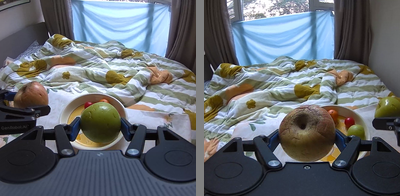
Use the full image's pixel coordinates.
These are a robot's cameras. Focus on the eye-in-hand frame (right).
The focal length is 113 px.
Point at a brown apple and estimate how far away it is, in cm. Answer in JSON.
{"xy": [306, 133], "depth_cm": 9.4}
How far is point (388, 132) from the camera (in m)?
0.287
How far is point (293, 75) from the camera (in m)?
0.953
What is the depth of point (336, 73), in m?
0.852
